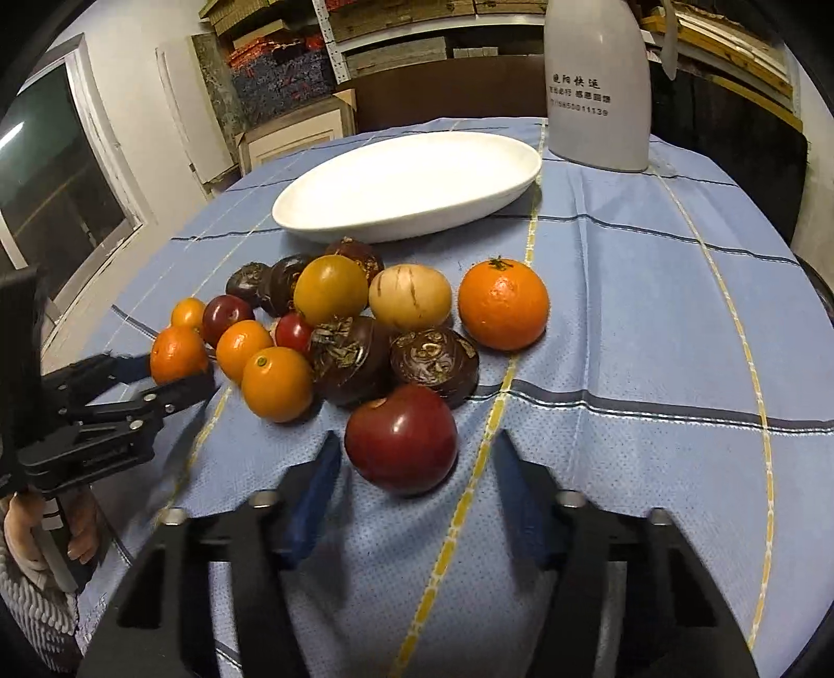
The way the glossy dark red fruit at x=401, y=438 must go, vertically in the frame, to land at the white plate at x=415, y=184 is up.
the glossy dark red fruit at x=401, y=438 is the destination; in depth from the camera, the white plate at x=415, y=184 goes closer
